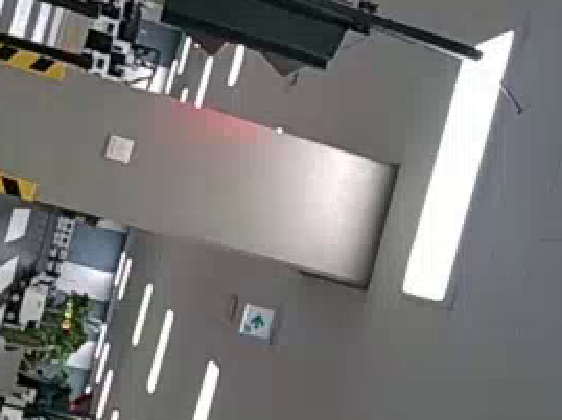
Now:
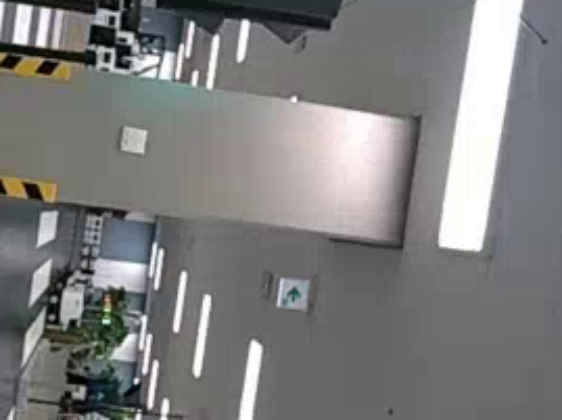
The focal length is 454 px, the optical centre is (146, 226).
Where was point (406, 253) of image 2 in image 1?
[371, 294]
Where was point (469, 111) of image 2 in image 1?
[445, 165]
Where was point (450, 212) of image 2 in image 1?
[417, 259]
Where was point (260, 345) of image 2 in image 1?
[217, 368]
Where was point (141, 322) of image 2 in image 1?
[100, 331]
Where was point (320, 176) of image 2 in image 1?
[298, 209]
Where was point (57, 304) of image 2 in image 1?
[18, 302]
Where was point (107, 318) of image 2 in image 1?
[67, 323]
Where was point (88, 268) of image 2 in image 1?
[54, 270]
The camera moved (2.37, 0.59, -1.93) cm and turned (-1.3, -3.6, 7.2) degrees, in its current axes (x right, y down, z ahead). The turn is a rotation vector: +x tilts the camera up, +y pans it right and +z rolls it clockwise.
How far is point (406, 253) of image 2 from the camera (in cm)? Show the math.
Same point in image 1: (371, 294)
Lens distortion: small
Corrected for the turn = (371, 294) rotated by (1.3, 3.6, -7.2) degrees = (413, 254)
Shift in x = 413 - 406 = 7 px, too small to triangulate
Depth by eye: about 239.2 cm
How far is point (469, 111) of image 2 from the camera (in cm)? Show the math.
Same point in image 1: (445, 165)
Lens distortion: small
Corrected for the turn = (445, 165) rotated by (1.3, 3.6, -7.2) degrees = (478, 111)
Shift in x = 478 - 469 = 9 px, too small to triangulate
Depth by eye: about 204.6 cm
